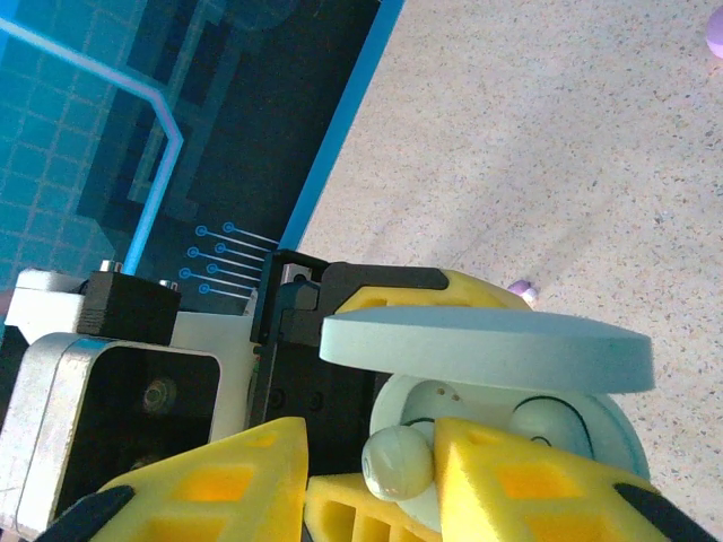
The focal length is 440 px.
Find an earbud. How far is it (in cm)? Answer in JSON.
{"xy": [398, 468], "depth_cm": 8.9}
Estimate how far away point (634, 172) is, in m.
0.37
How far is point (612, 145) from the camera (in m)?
0.39
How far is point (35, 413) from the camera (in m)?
0.09
